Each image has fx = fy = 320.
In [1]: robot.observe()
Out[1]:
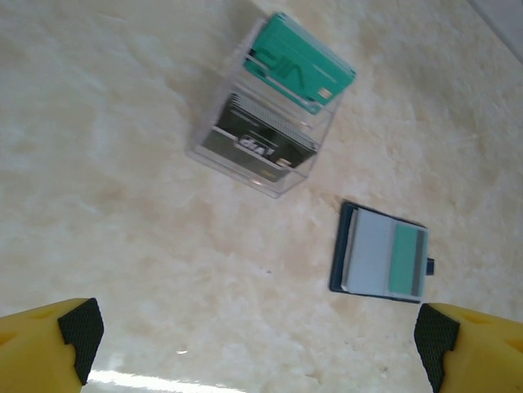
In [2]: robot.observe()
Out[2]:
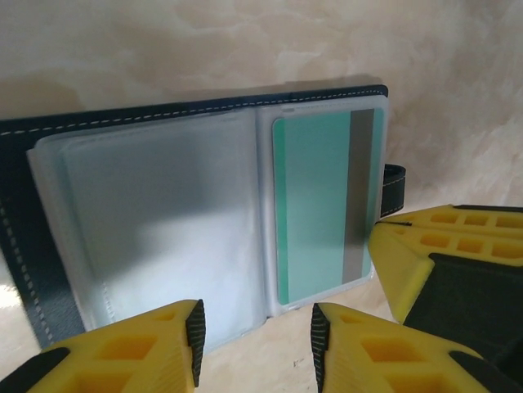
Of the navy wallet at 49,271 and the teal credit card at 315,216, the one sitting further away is the teal credit card.
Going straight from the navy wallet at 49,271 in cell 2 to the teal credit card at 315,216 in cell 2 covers 10.1 cm.
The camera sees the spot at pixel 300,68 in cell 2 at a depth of 12.9 cm.
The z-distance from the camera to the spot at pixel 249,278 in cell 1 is 31.5 cm.
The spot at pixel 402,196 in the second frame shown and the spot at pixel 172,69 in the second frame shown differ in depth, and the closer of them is the spot at pixel 172,69 in the second frame shown.
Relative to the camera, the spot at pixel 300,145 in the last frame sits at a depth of 12.6 cm.
